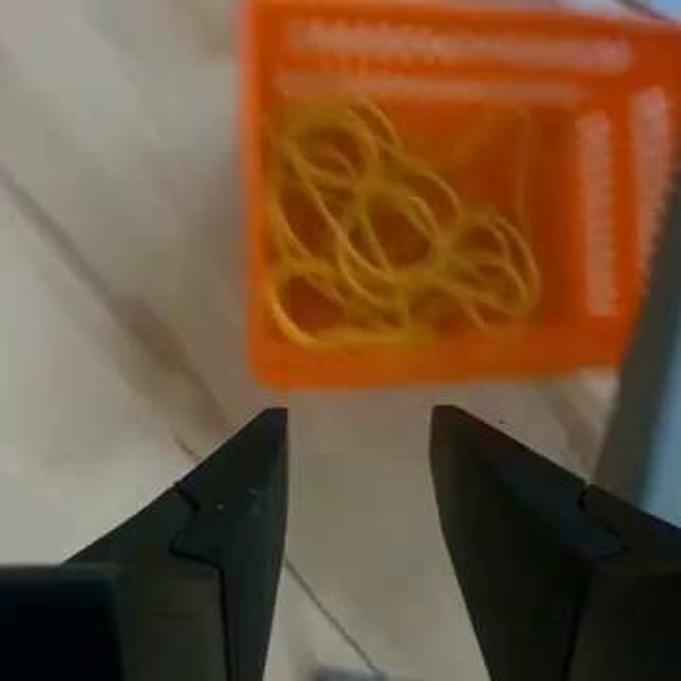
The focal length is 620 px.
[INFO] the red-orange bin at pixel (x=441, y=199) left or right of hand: Right
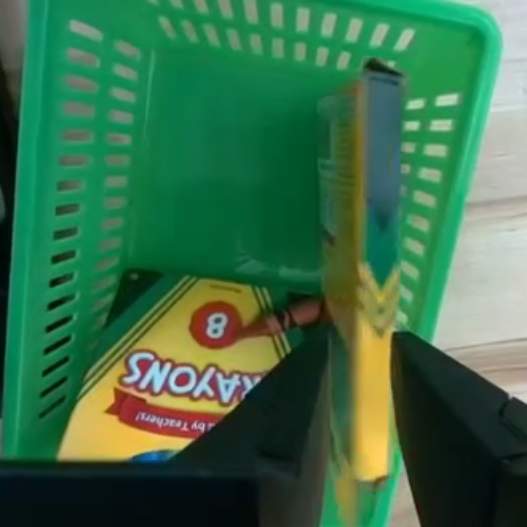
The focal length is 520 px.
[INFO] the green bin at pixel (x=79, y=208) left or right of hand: Left
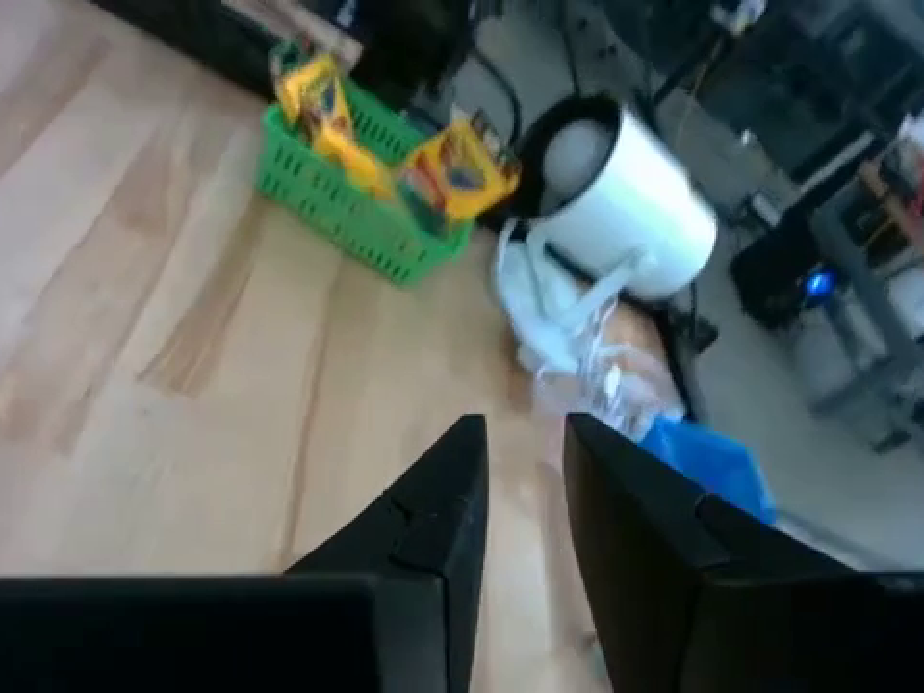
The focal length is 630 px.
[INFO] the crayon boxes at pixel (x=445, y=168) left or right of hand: Left
